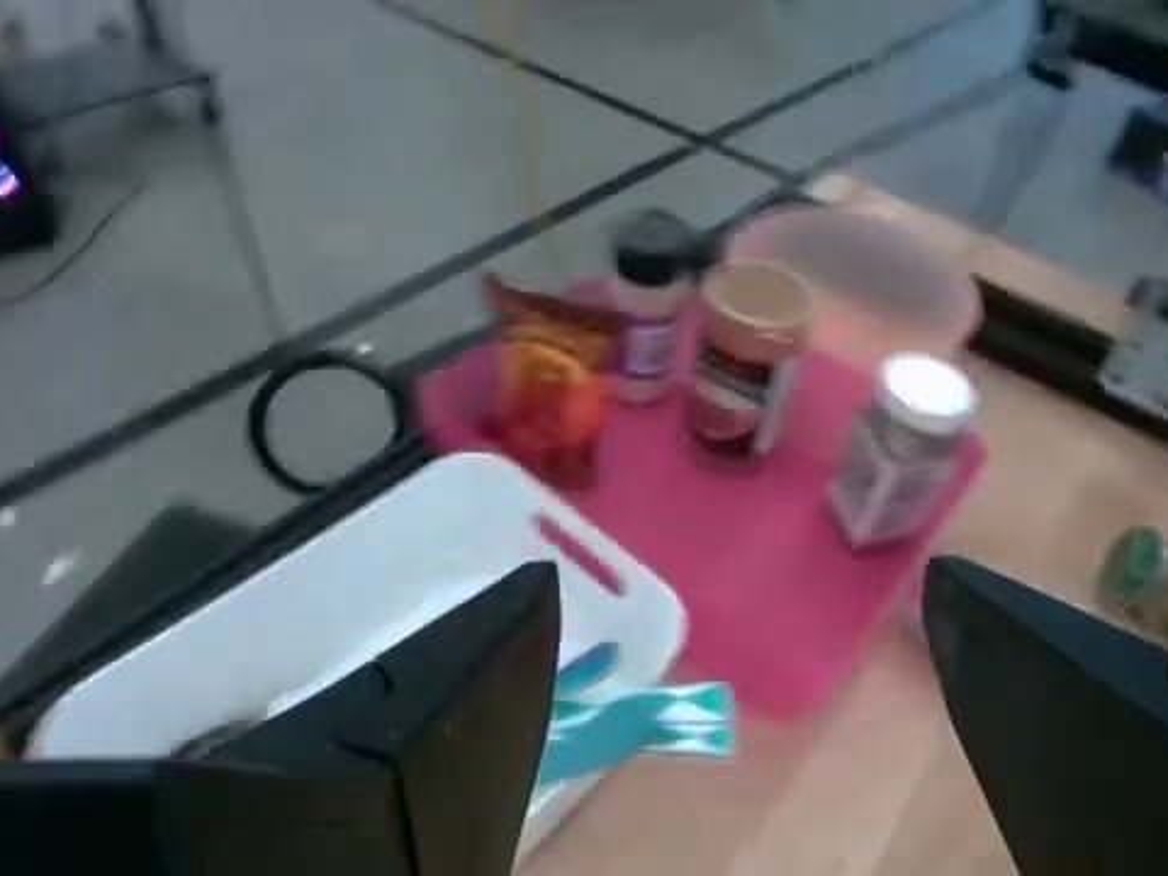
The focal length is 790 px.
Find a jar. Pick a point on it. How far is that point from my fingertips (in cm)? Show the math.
Where the fingertips would meet: pixel (736, 583), depth ≈ 11.0 cm
Jar: pixel (750, 293), depth ≈ 41.4 cm
Ahead = object depth - fingertip depth = 41.4 - 11.0 = 30.4 cm
Right of the fingertips ≈ 3.6 cm
Down from the fingertips ≈ -9.9 cm
Total distance = √(ahead² + right² + down²) = √(30.4² + 3.6² + (-9.9)²) = 32.2 cm
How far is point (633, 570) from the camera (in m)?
0.327
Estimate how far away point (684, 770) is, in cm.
34.8
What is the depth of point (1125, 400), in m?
0.535
